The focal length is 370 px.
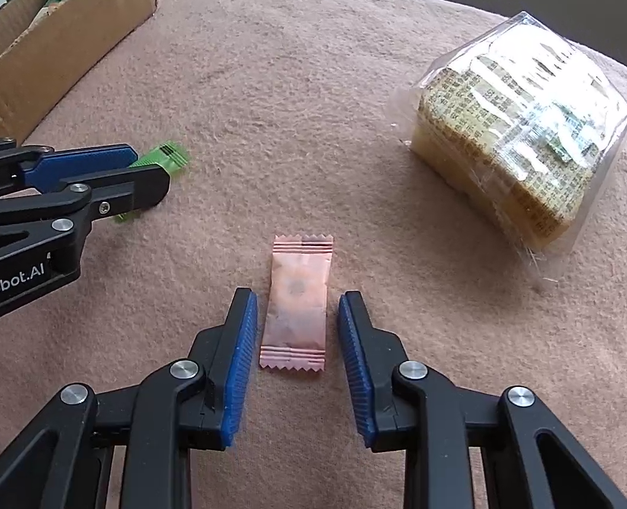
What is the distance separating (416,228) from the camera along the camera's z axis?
0.460 ft

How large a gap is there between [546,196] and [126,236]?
0.549 ft

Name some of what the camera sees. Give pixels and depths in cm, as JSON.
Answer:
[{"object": "box", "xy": [53, 53], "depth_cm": 16.7}, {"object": "pink snack packet", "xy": [296, 309], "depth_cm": 12.5}, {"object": "green packet", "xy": [165, 156], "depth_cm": 15.6}, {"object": "bag", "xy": [524, 131], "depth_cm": 11.4}]

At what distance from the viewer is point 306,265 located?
132mm

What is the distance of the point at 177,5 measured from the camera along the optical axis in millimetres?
234

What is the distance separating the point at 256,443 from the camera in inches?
4.29

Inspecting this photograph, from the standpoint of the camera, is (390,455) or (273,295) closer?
(390,455)

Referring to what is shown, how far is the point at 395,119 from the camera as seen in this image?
6.43 inches

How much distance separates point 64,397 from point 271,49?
205 mm

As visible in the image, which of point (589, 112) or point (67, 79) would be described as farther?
point (67, 79)

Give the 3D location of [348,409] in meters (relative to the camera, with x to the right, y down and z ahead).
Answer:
(0.012, 0.051, 0.113)

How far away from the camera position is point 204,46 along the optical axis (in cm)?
20.0

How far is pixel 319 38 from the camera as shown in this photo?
19.4 centimetres

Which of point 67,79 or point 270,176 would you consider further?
point 67,79

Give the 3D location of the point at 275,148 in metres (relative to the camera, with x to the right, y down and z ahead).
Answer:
(-0.017, -0.048, 0.160)

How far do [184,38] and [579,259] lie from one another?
0.873 ft

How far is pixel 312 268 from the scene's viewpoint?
0.431 ft

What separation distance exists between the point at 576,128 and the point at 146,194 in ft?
0.598
